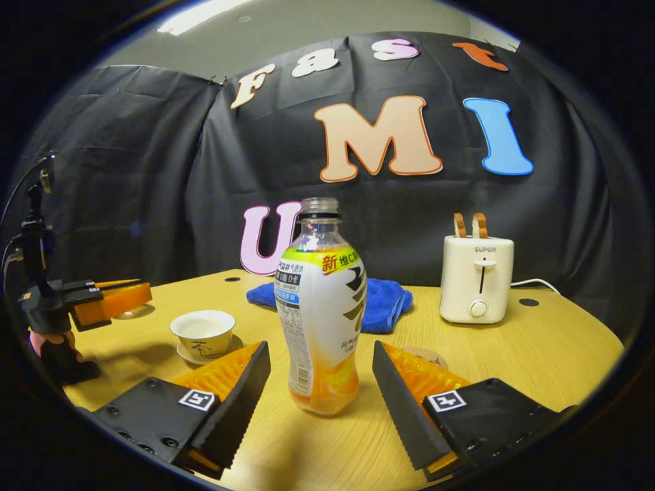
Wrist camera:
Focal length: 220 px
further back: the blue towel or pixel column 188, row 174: pixel column 188, row 174
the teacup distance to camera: 232 mm
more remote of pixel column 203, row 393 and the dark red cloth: can't see any dark red cloth
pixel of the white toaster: column 475, row 279
